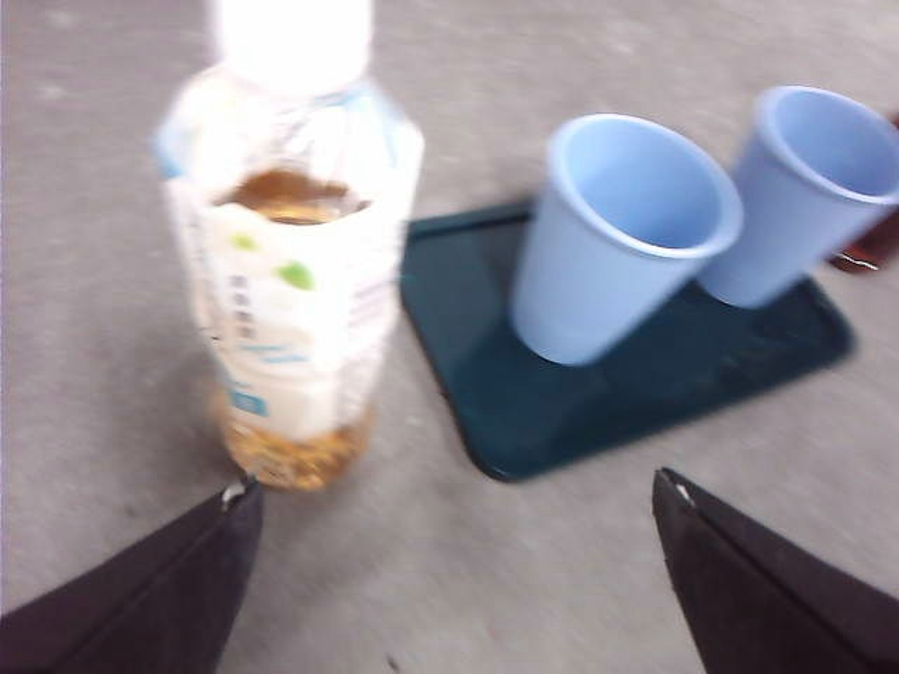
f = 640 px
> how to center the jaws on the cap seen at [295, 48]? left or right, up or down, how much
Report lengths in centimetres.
left: 3.4 cm, up: 8.0 cm
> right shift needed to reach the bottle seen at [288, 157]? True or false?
false
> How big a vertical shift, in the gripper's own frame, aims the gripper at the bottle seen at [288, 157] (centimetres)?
up: 5.8 cm
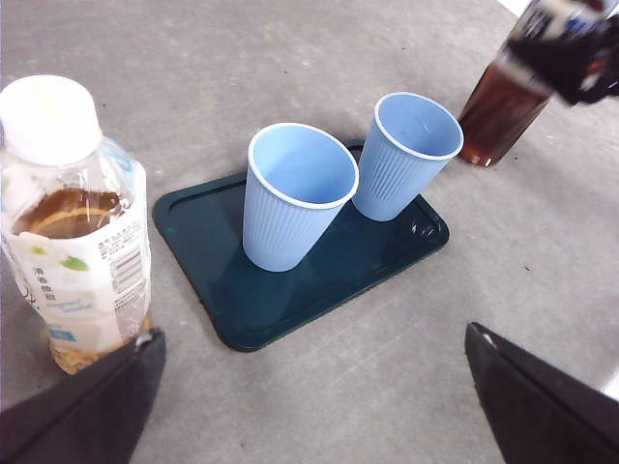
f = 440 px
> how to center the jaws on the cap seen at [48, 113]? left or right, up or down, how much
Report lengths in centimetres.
left: 9.4 cm, up: 5.6 cm
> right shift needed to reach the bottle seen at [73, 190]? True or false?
false
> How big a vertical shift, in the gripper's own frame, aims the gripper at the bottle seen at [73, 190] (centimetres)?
up: 2.6 cm
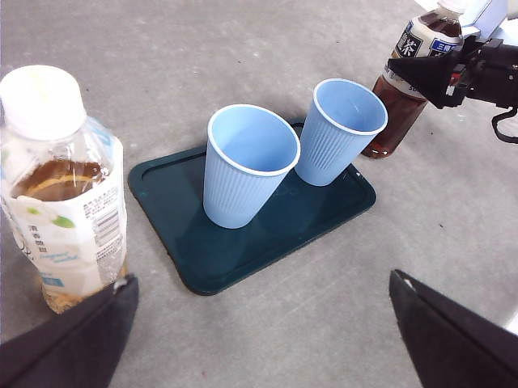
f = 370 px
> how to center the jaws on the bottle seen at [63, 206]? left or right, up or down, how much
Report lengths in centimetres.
left: 9.7 cm, up: 0.4 cm
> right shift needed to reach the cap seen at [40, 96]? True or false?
false
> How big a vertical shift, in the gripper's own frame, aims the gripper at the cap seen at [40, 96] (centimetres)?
up: 5.5 cm
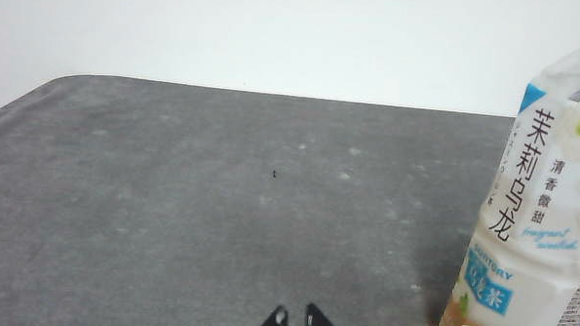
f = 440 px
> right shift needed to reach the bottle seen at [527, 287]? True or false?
true
